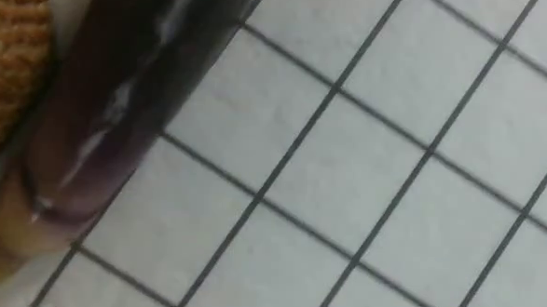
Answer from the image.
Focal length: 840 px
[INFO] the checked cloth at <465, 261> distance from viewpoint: 28.2cm.
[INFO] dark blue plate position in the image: Dark blue plate not found.
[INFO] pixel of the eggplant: <139, 47>
